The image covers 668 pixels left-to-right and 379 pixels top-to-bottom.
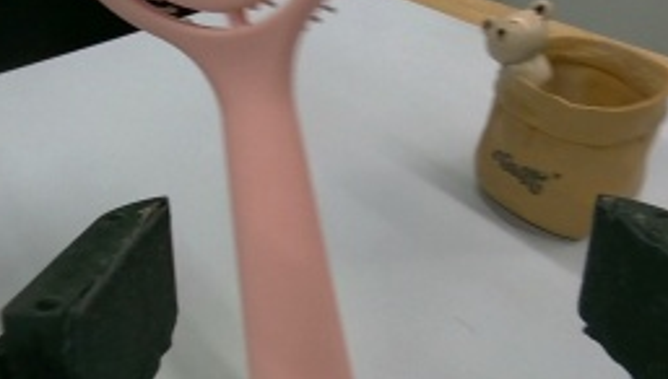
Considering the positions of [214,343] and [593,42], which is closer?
[214,343]

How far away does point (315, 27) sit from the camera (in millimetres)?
525

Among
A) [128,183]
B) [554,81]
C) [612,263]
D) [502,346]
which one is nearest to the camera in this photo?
[612,263]

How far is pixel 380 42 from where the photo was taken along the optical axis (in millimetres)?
487

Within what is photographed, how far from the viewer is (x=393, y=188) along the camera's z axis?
1.076 feet

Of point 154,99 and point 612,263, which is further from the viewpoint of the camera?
point 154,99

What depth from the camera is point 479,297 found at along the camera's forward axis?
0.260 metres

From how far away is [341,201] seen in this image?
323 millimetres

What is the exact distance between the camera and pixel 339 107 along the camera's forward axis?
1.329ft

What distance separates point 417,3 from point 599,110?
13.82 inches

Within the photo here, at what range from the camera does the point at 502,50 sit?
0.258 m

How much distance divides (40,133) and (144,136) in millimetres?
81

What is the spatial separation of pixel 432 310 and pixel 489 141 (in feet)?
0.308

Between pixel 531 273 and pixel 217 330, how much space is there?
15.0 centimetres

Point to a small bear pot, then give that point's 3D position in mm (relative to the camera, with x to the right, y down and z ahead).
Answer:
[567, 136], at (103, -24, 250)

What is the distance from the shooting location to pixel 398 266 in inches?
11.01

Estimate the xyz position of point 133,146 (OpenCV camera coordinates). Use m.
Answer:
(-0.137, -0.029, 0.385)

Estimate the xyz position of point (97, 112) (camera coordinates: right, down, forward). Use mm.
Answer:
(-179, -58, 425)
